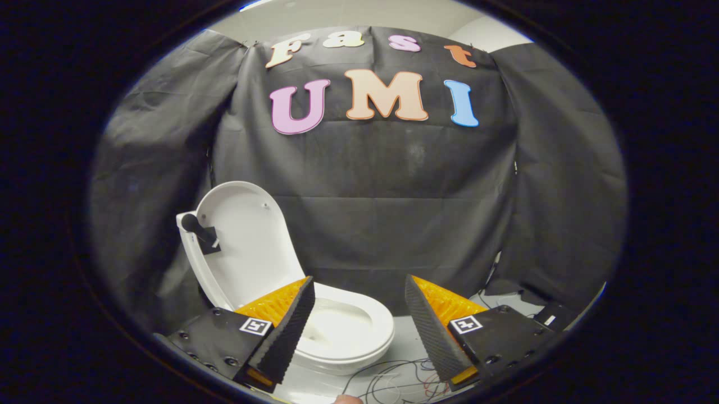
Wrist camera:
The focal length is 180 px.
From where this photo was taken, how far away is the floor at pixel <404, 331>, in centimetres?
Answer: Roughly 66.6 cm.
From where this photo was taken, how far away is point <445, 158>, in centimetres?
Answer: Roughly 73.4 cm.
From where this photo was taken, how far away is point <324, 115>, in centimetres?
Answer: Roughly 67.0 cm.
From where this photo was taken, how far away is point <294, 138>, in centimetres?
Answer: Roughly 71.0 cm.
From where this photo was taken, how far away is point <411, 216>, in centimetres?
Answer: Roughly 80.0 cm.
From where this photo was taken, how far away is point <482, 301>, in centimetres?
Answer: Roughly 78.6 cm.
